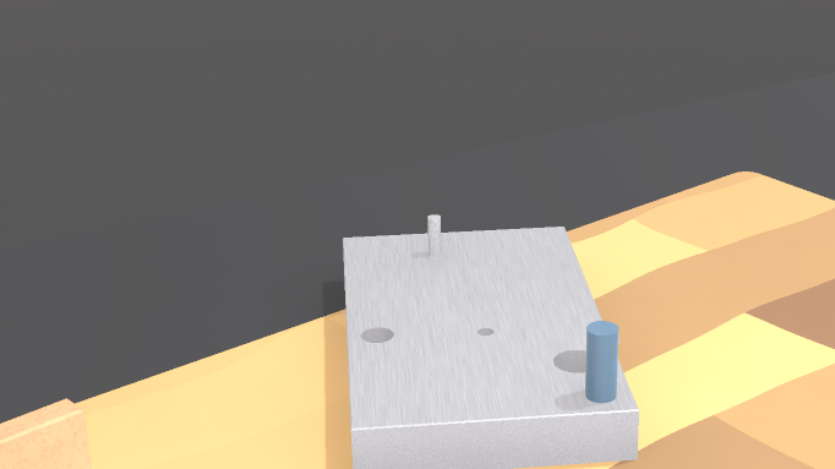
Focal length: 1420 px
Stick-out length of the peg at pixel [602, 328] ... 2.8 centimetres
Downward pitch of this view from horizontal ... 24°
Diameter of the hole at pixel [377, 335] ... 1.3 centimetres
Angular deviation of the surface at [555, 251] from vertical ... 90°
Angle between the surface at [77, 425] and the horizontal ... 90°
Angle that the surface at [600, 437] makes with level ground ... 90°
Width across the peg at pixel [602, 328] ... 1.2 centimetres
